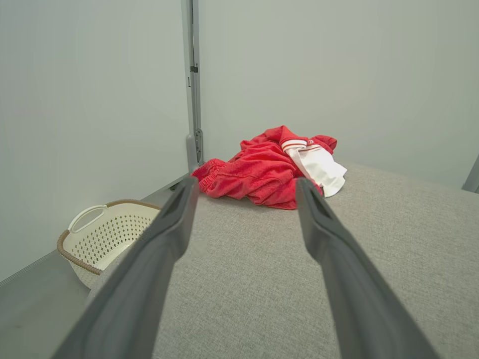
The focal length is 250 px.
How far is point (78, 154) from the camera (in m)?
0.641
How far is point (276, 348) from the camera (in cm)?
21.1
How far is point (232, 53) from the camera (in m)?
0.894
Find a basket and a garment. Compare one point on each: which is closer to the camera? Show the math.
Basket: pixel (89, 250), depth ≈ 70.1 cm
Garment: pixel (265, 176), depth ≈ 35.3 cm
Comparison: 35.3 < 70.1
Answer: garment
